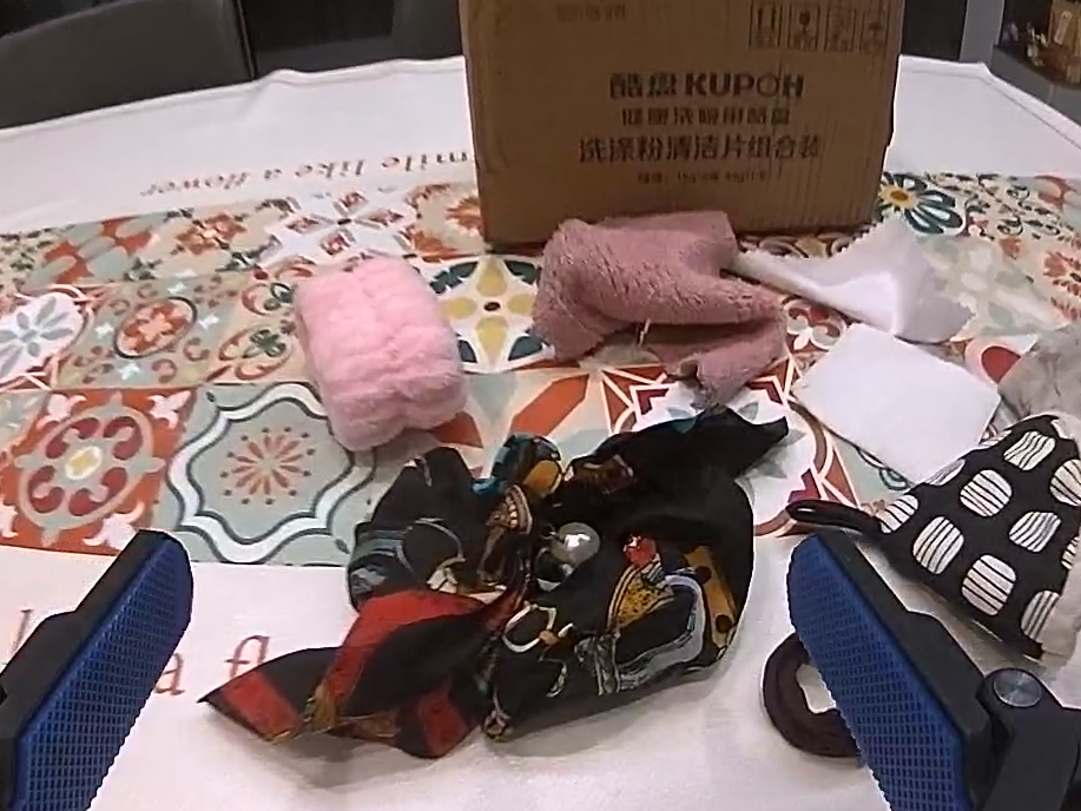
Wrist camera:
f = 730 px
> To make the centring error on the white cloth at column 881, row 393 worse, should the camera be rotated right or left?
left
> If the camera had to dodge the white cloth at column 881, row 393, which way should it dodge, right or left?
left
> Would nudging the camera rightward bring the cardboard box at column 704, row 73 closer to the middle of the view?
yes
